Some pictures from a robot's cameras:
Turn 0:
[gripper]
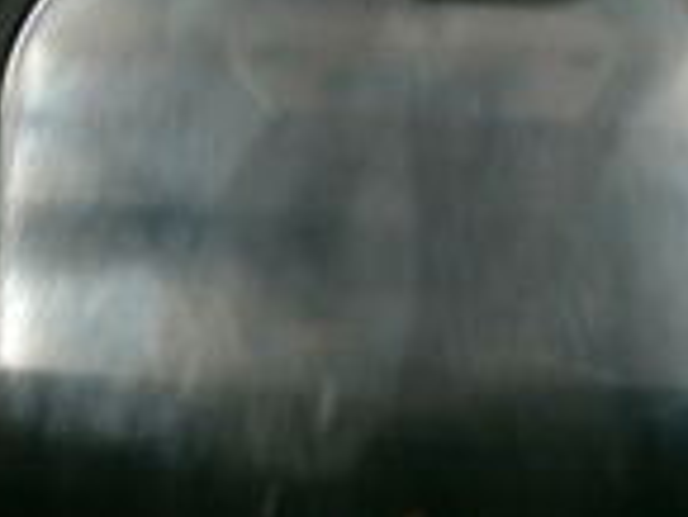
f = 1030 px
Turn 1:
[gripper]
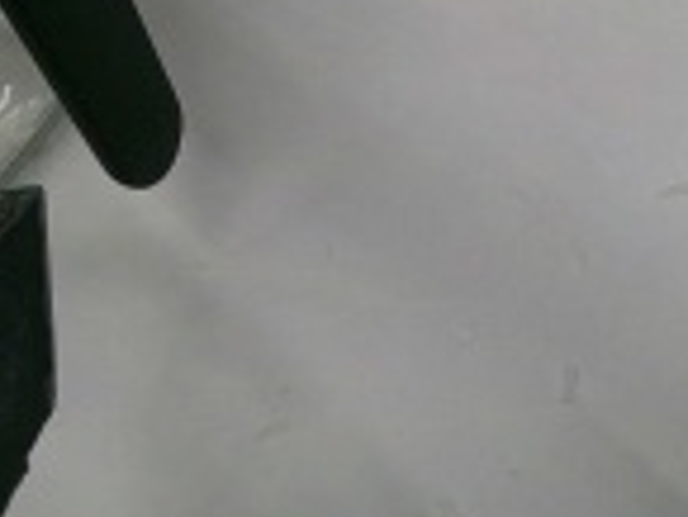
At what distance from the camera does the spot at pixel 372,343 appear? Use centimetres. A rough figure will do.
14 cm
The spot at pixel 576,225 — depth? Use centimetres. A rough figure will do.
15 cm
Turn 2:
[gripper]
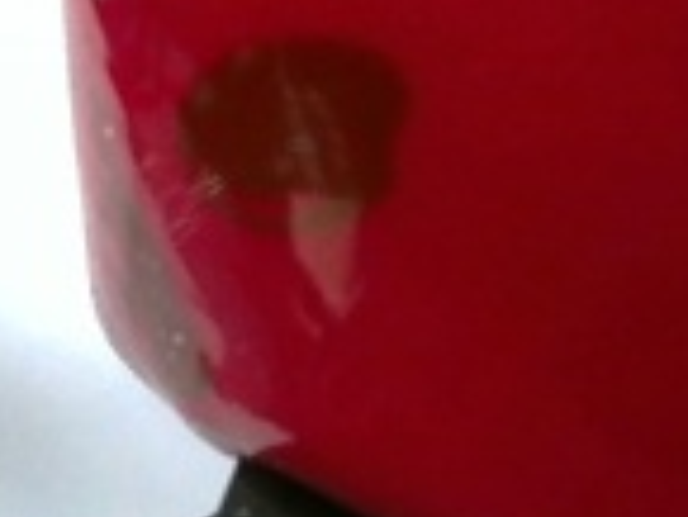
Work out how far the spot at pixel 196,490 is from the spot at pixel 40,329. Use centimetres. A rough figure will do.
6 cm
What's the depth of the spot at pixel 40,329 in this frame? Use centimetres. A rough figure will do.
22 cm
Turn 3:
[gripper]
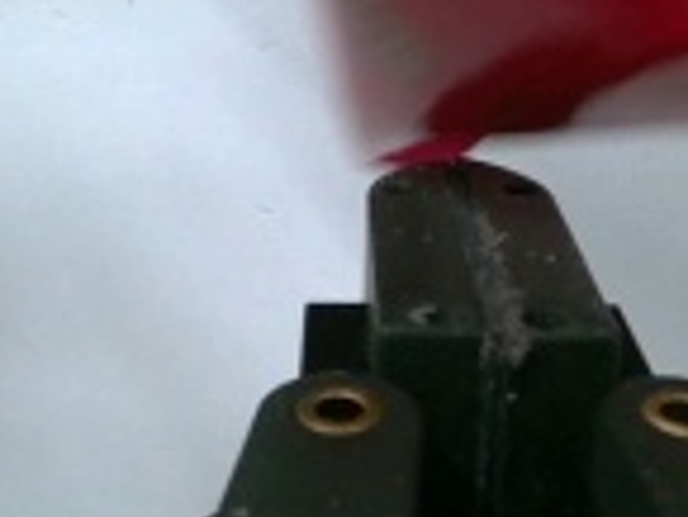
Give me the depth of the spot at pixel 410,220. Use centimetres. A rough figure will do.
10 cm
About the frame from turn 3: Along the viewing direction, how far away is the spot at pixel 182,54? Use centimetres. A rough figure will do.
26 cm
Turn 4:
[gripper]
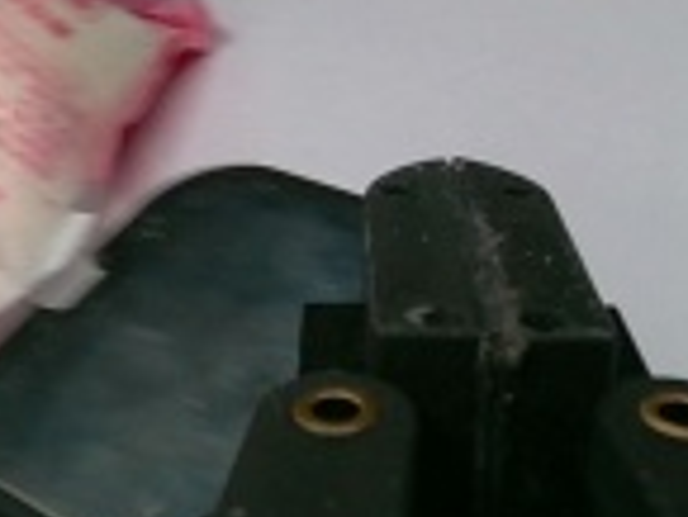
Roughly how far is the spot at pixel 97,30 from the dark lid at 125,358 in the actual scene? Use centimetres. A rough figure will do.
19 cm
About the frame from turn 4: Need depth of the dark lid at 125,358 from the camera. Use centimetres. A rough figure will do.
16 cm
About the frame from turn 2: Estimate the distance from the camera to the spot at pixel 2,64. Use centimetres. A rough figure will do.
30 cm
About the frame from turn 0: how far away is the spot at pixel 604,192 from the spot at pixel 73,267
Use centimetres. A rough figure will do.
4 cm
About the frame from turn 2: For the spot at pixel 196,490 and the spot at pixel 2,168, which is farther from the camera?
the spot at pixel 2,168
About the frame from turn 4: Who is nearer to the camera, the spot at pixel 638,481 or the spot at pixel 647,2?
the spot at pixel 638,481
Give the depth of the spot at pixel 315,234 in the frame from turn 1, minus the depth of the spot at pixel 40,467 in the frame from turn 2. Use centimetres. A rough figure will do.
-4 cm
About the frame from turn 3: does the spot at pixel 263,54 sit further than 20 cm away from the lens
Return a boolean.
true
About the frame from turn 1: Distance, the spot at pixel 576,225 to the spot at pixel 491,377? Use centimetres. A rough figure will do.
3 cm
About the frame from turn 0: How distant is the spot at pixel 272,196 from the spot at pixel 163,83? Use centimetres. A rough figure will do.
1 cm
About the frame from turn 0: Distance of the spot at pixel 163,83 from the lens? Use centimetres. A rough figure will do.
7 cm
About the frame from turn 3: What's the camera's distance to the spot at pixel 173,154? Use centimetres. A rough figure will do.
23 cm
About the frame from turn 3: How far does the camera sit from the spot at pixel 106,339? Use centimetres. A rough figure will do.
20 cm
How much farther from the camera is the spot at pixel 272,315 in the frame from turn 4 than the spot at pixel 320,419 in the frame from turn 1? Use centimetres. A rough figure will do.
3 cm
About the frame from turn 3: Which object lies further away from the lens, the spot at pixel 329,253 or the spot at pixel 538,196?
the spot at pixel 329,253
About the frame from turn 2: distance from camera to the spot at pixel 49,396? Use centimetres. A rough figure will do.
21 cm
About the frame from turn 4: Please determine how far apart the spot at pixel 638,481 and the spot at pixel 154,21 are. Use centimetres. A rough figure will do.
32 cm
